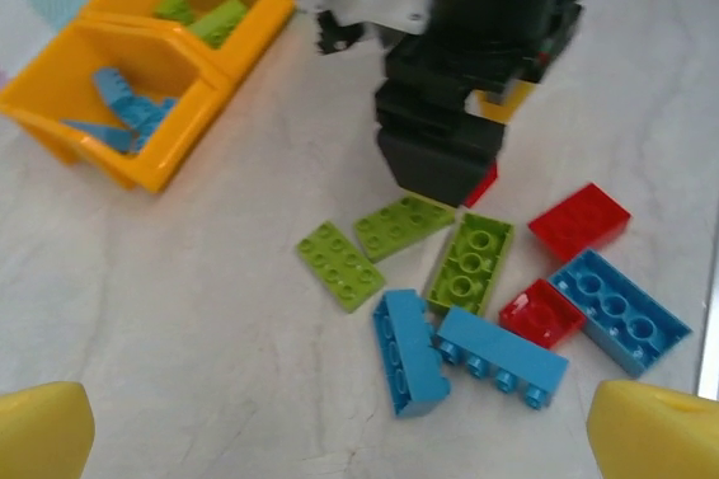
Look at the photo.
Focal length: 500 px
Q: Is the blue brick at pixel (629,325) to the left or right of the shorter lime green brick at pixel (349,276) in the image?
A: right
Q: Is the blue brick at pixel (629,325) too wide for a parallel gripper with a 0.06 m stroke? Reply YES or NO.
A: NO
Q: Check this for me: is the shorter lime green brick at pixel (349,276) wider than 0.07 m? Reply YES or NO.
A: NO
